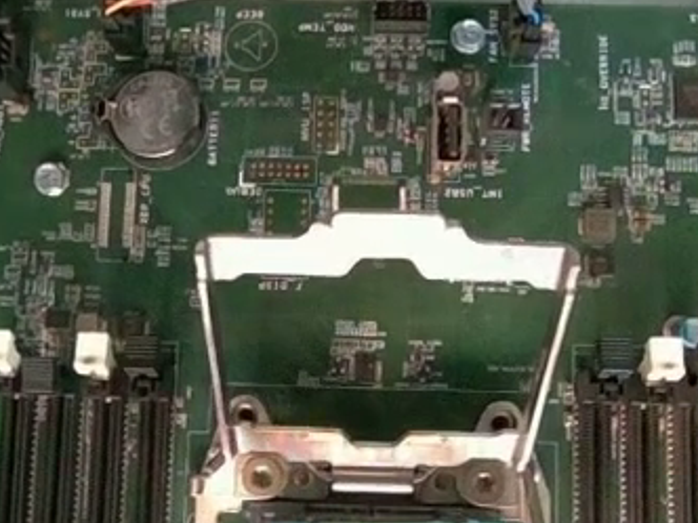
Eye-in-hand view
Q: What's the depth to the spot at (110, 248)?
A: About 0.187 m.
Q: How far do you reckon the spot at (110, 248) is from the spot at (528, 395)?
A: Straight line: 0.098 m.
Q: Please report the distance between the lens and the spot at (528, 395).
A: Roughly 0.177 m from the viewpoint.
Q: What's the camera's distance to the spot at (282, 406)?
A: Maybe 0.181 m.
